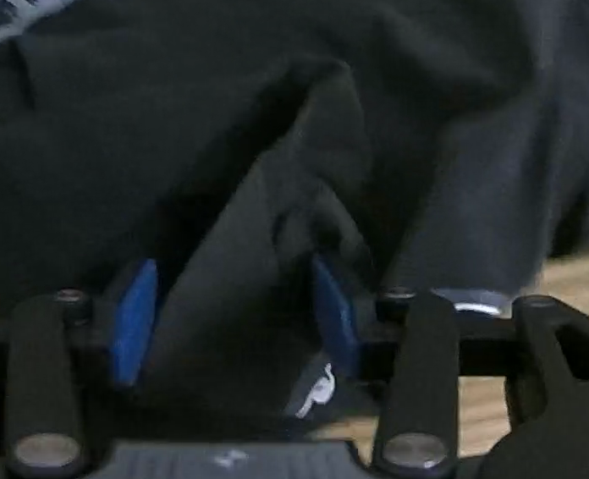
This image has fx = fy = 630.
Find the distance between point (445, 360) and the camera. Estimated at 3.4 inches.
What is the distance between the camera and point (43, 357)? Approximately 3.2 inches.
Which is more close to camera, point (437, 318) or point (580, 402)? Point (580, 402) is closer to the camera.
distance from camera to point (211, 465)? It's about 2.4 inches away.
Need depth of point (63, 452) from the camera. Roughly 2.4 inches.
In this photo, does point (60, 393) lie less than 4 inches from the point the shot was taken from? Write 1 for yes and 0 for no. 1
